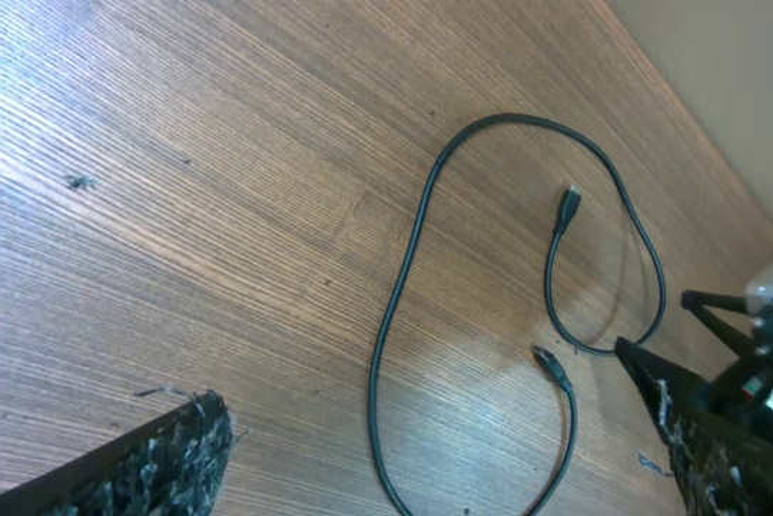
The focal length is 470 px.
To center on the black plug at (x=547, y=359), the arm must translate right.
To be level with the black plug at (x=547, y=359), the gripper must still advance 24.7 cm.
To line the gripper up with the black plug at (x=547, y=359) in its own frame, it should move 7.7 cm to the right and 17.8 cm down.
